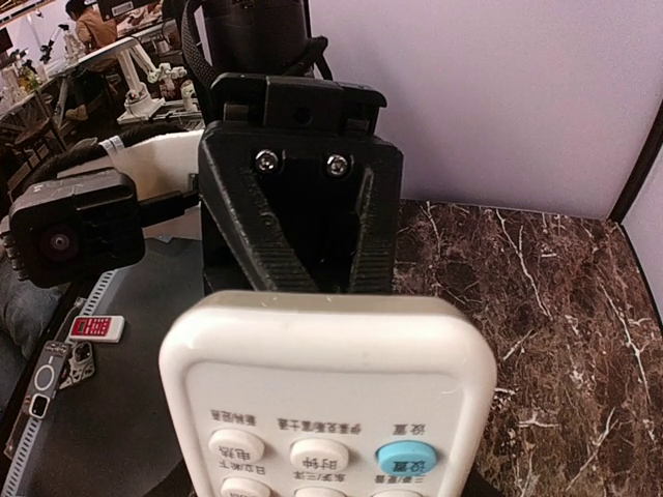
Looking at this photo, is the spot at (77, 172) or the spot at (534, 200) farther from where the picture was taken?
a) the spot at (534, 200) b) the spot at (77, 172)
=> a)
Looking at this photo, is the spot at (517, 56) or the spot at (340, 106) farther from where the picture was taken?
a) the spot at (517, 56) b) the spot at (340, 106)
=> a)
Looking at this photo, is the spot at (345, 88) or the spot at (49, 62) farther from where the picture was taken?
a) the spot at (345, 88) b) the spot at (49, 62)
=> b)
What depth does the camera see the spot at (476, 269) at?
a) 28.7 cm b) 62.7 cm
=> b)
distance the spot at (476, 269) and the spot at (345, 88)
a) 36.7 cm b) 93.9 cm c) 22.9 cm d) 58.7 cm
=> d)
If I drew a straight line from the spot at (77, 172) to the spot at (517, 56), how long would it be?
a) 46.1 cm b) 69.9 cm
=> b)
